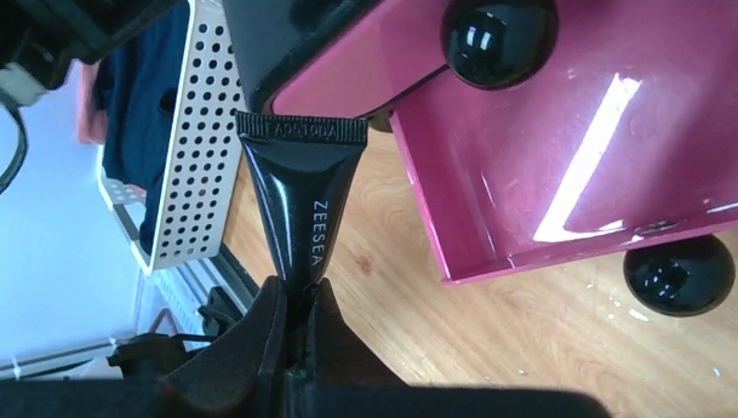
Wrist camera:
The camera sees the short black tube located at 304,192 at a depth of 119mm.
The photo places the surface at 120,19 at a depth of 119mm.
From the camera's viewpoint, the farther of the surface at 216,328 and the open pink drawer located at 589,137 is the surface at 216,328.
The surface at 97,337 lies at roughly 795mm from the camera.
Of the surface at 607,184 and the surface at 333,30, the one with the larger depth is the surface at 607,184.
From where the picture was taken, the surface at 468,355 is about 348mm away.
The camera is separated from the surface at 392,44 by 158mm.
